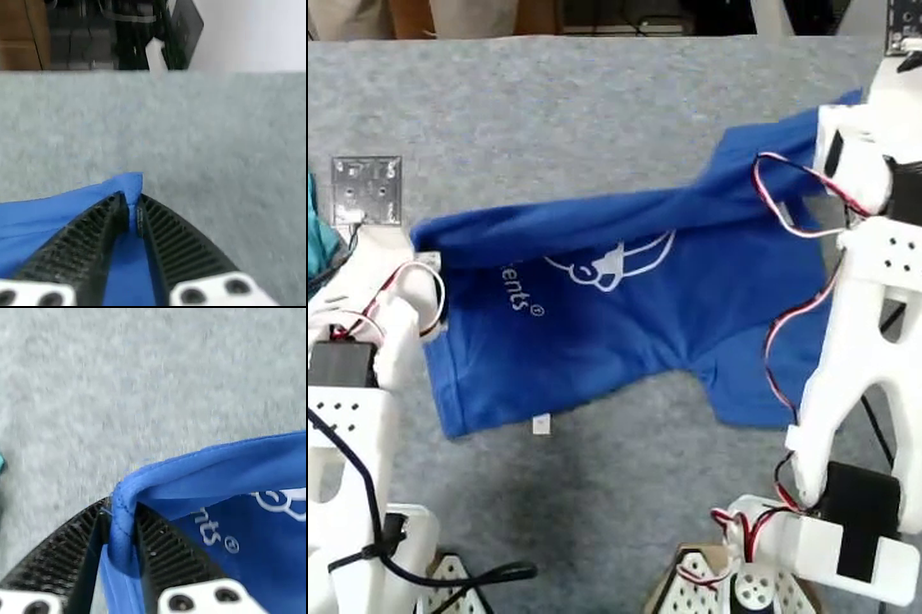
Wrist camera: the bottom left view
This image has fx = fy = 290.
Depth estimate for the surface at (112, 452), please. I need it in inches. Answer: The camera is 9.9 inches from the surface at (112, 452).
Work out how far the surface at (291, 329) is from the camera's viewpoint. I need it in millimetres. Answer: It's 321 millimetres away.
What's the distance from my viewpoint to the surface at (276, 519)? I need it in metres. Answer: Maybe 0.222 metres.
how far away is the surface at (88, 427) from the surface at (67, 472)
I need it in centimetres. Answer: Straight line: 4.7 centimetres.
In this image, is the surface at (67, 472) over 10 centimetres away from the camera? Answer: Yes
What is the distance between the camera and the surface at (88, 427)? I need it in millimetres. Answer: 261 millimetres from the camera.
